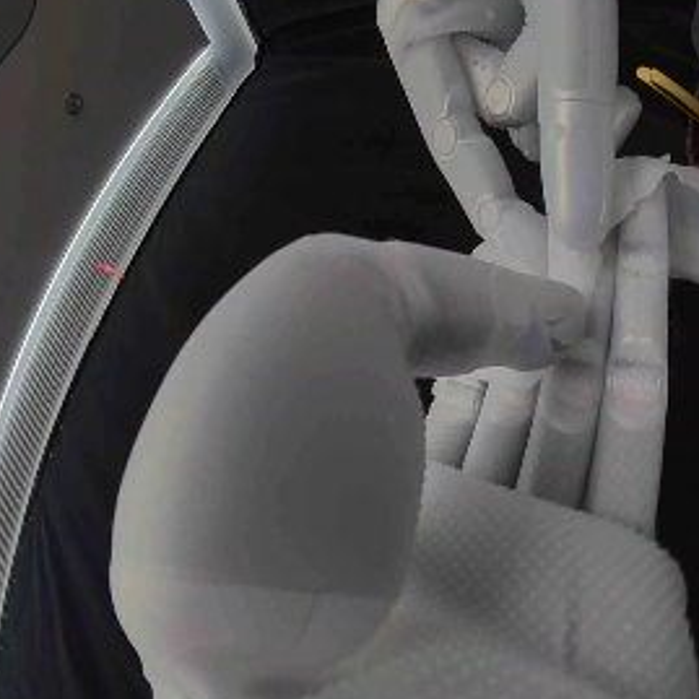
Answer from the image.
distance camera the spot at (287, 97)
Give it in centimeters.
Approx. 113.0 centimeters
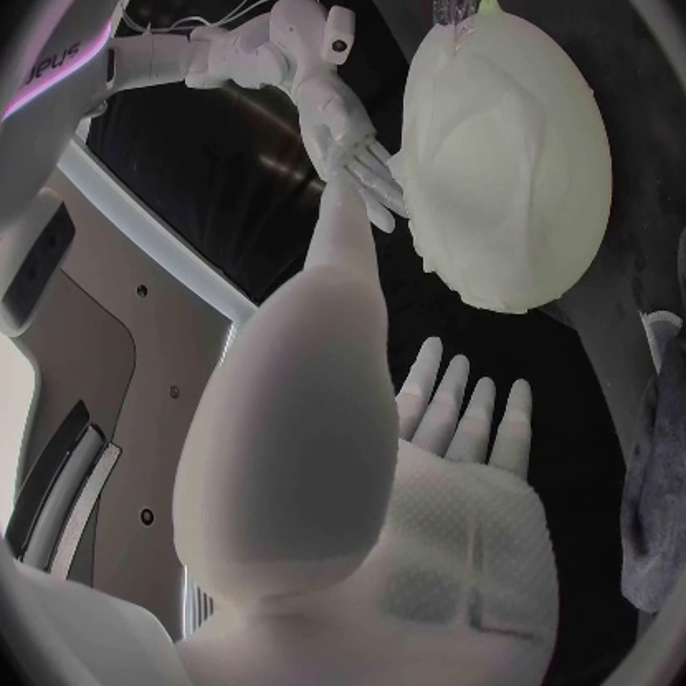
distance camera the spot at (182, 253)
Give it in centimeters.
Approx. 125.3 centimeters
